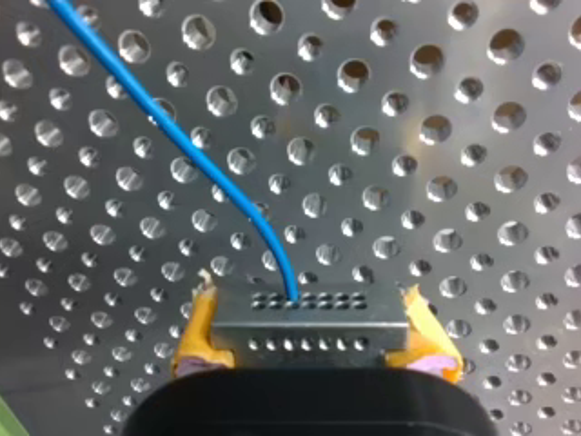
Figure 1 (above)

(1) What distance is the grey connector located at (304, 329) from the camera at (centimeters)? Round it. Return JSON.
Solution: {"result_cm": 11}
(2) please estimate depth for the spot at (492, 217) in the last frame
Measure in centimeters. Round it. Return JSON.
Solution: {"result_cm": 17}
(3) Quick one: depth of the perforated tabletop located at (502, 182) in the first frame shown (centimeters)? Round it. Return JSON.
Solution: {"result_cm": 17}
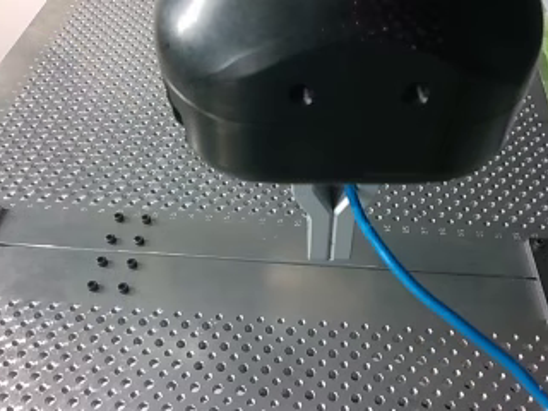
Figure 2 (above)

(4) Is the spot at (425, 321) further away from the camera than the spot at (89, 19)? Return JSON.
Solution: {"result": false}
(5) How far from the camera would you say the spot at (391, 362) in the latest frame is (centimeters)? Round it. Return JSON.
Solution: {"result_cm": 46}
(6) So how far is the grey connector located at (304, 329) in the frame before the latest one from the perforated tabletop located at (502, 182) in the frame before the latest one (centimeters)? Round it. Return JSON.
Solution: {"result_cm": 9}
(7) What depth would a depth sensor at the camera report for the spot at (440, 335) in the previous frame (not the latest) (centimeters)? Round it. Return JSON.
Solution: {"result_cm": 12}
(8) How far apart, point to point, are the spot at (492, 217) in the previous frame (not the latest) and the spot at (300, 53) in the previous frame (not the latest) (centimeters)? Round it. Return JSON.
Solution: {"result_cm": 8}
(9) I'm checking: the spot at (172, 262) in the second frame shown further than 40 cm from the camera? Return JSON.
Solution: {"result": true}
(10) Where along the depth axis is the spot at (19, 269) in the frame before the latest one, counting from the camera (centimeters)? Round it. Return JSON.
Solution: {"result_cm": 22}
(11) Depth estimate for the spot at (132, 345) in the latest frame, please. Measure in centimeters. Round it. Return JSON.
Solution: {"result_cm": 48}
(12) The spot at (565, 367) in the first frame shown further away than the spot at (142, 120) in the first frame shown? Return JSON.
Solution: {"result": true}
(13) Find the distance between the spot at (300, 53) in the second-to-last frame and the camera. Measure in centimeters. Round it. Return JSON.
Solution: {"result_cm": 15}
